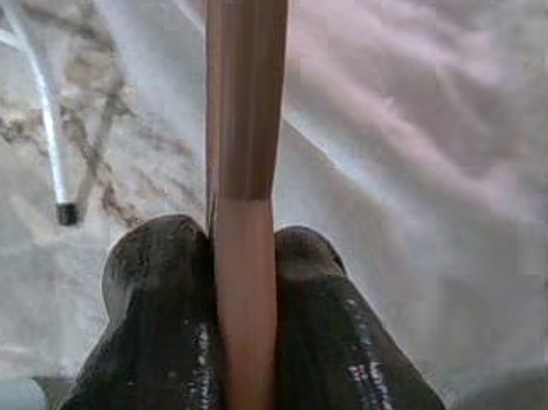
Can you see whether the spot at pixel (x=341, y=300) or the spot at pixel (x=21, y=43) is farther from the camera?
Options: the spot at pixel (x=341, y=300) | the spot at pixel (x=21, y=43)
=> the spot at pixel (x=21, y=43)
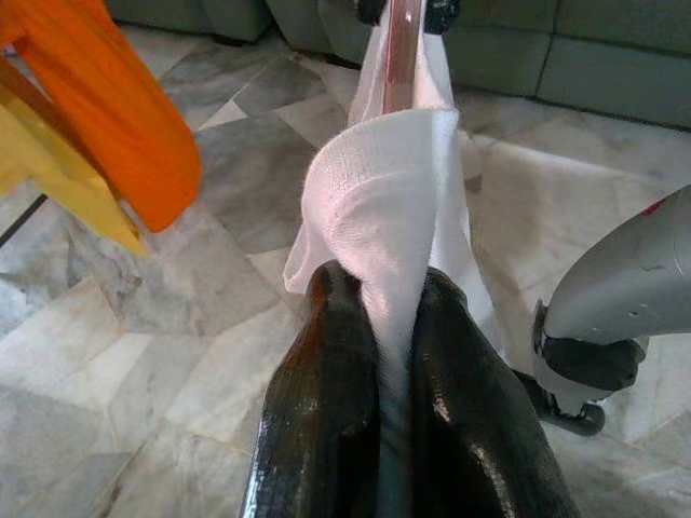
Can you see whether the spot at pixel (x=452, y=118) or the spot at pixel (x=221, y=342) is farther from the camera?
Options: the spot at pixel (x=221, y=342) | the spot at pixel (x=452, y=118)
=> the spot at pixel (x=221, y=342)
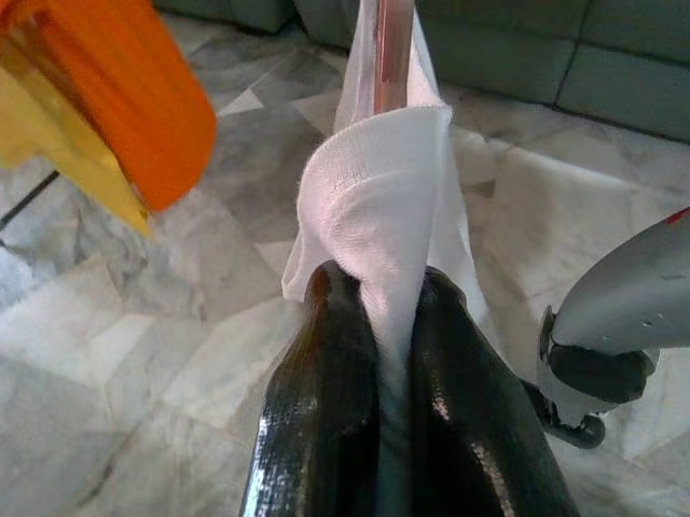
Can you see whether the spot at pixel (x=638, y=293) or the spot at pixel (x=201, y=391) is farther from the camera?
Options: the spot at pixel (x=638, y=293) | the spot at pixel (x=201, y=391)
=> the spot at pixel (x=201, y=391)
